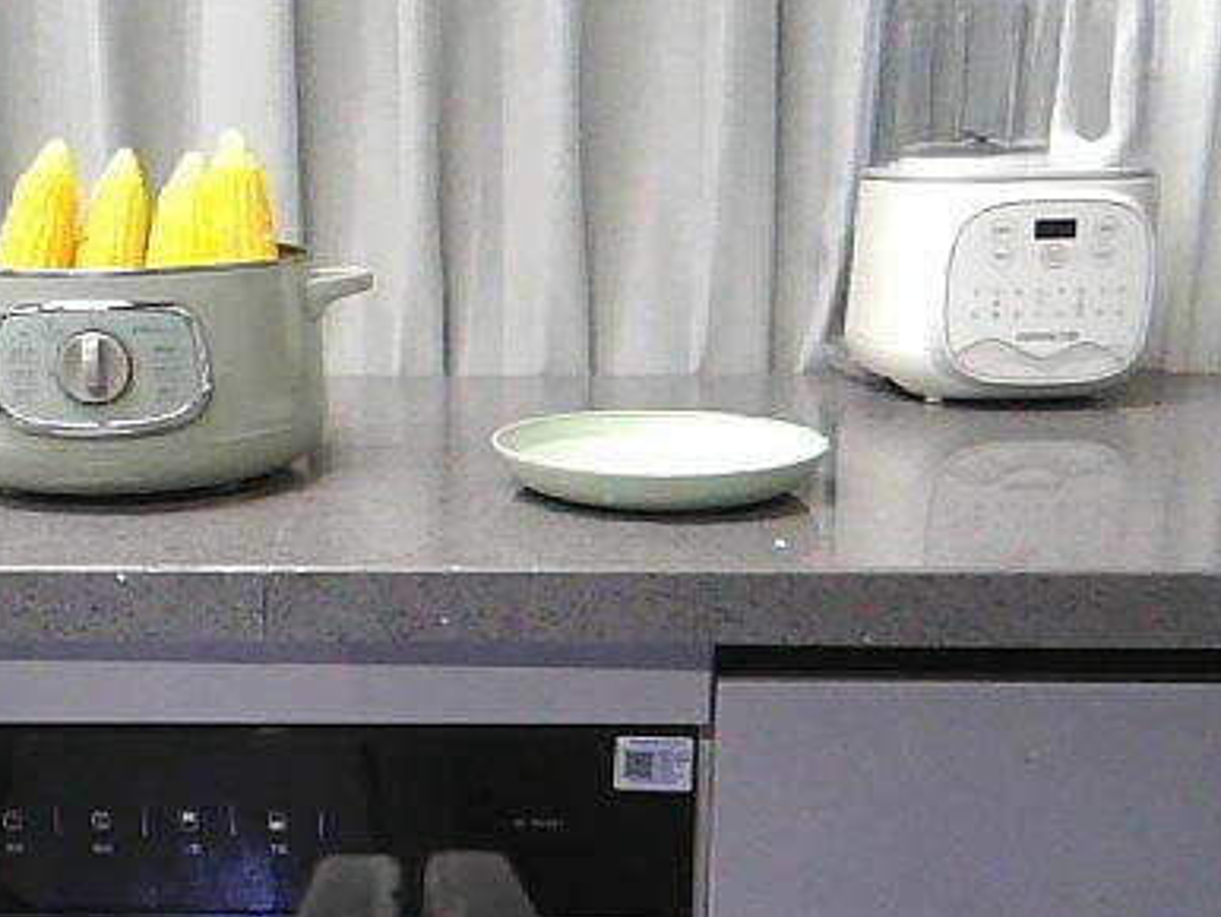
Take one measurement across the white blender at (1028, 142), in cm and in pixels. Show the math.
Real span ≈ 22.8 cm
Edges: (868, 136), (1147, 147)
Apparent span = √((1147 − 868)² + (147 − 136)²) = 279 px
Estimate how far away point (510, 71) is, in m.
1.334
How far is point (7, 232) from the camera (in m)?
1.008
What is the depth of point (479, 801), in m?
0.833
